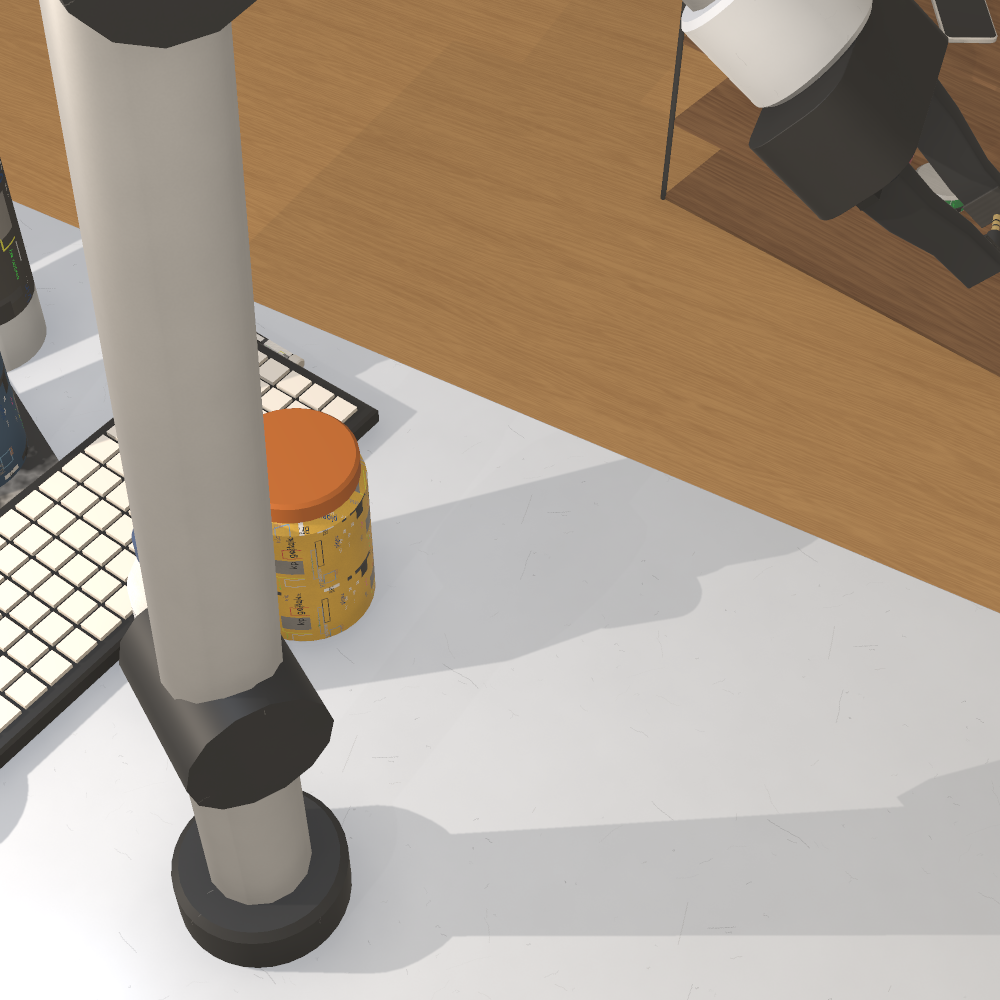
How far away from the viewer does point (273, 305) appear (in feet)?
7.825

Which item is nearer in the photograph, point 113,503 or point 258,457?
point 258,457

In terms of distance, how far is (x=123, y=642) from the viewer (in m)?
0.700

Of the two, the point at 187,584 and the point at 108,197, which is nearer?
the point at 108,197

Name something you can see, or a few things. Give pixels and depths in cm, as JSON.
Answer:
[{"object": "jar", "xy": [318, 523], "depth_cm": 86.6}]

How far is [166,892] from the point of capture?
841 mm

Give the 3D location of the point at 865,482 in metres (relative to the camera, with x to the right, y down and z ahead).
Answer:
(0.487, -0.023, 2.179)

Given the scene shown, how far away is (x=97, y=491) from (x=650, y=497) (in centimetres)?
33.9

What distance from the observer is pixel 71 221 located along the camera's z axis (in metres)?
2.500

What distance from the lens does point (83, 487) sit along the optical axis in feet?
3.259

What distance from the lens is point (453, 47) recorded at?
2805 millimetres

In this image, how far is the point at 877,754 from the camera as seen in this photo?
0.900 m

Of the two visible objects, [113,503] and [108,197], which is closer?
[108,197]

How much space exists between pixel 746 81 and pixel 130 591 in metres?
0.401

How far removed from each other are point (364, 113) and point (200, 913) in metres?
2.065

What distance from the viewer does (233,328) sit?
525 millimetres

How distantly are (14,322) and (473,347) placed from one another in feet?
4.299

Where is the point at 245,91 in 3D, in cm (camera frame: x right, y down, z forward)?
(-42.3, -67.8, 271.7)
